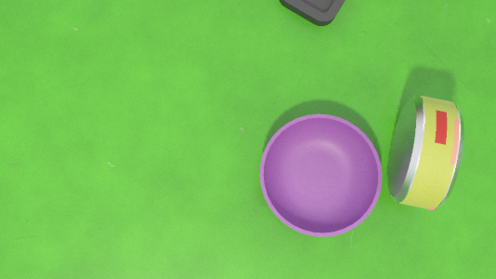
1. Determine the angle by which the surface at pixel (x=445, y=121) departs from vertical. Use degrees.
61°
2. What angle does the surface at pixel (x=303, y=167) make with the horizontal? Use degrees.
0°
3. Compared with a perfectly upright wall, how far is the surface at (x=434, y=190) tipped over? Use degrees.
45°
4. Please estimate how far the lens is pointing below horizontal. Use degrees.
84°
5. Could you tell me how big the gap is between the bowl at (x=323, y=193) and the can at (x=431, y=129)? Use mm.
7 mm
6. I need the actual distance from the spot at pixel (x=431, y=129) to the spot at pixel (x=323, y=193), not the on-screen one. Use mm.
114 mm
